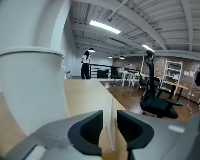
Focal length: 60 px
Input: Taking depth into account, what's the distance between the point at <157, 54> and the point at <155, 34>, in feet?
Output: 6.8 ft.
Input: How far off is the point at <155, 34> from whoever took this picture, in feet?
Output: 4.9 ft.
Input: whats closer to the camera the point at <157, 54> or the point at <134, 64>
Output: The point at <157, 54>.
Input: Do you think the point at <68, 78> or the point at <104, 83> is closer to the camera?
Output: The point at <68, 78>.
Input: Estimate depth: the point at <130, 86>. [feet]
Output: 9.7 ft.
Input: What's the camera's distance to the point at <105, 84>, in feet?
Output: 9.9 ft.
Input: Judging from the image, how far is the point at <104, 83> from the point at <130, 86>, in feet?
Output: 4.6 ft.
